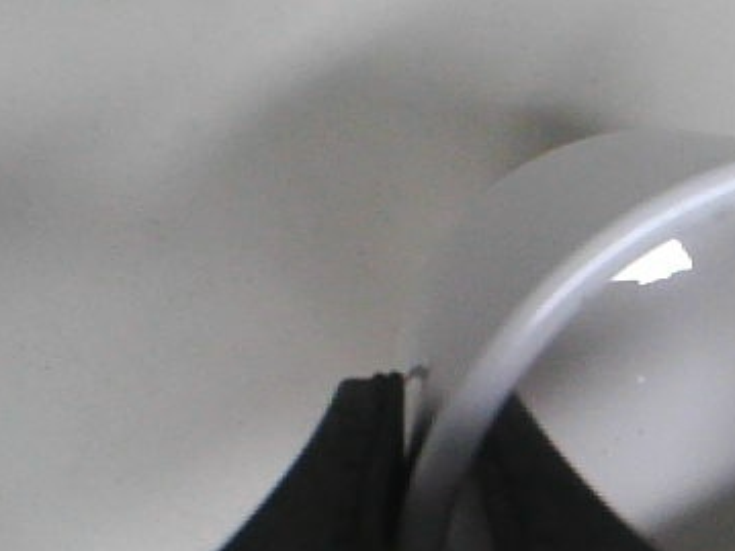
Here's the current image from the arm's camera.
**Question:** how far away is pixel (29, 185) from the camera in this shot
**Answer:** 0.200 metres

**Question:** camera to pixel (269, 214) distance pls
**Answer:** 0.207 metres

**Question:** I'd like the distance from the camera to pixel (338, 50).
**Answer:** 0.208 metres

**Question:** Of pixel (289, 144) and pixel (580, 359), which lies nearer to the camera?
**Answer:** pixel (580, 359)

